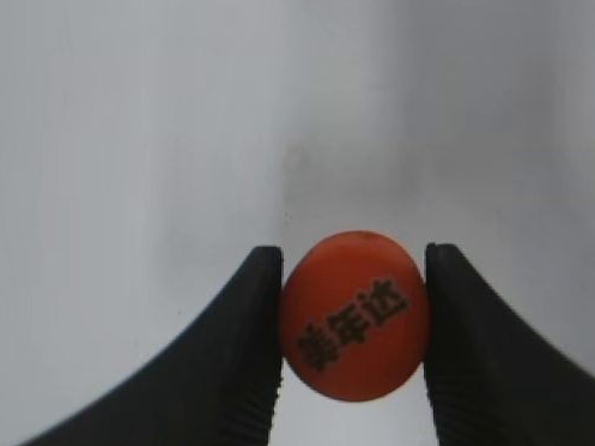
Question: will need to grip the small orange cap at (x=356, y=317), how wide is it
Answer: 2.6 cm

